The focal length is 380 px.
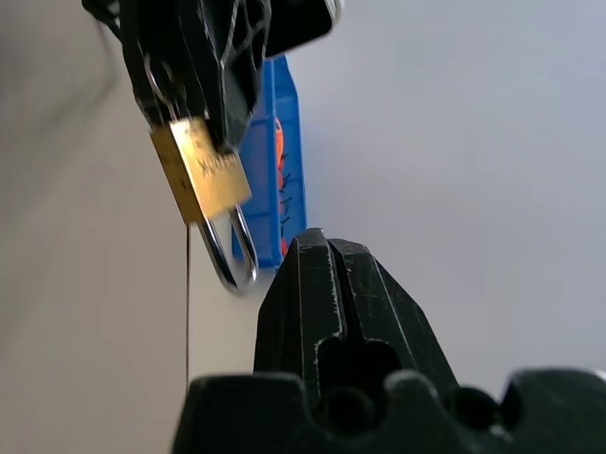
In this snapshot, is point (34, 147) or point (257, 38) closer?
point (257, 38)

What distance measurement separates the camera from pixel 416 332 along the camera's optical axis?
0.206 feet

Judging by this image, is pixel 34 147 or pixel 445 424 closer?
pixel 445 424

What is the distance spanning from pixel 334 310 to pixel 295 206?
0.614m

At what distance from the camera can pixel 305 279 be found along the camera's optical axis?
70 mm

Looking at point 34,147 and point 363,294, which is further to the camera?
point 34,147

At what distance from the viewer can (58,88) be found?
0.198 metres

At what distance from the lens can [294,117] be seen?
713 mm

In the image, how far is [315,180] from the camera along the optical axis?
729mm

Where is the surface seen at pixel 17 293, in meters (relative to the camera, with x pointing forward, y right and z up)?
(0.161, -0.123, -0.029)

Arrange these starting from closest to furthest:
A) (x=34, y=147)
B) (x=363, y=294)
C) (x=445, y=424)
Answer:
(x=445, y=424) → (x=363, y=294) → (x=34, y=147)

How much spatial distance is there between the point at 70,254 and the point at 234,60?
0.147 m

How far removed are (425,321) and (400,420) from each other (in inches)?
0.82

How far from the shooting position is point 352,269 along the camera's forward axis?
7.4 cm

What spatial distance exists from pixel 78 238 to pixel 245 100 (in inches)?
5.61

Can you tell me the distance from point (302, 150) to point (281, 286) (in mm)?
691

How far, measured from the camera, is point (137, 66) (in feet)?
0.349

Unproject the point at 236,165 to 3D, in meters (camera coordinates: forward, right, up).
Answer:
(0.112, -0.019, 0.019)

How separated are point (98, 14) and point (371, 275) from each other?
16.2cm

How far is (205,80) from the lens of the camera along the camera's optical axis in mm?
99

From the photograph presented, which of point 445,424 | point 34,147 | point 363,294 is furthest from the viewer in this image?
point 34,147

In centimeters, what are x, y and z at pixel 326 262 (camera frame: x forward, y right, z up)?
(7.5, 0.5, -0.7)

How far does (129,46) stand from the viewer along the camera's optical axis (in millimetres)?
108
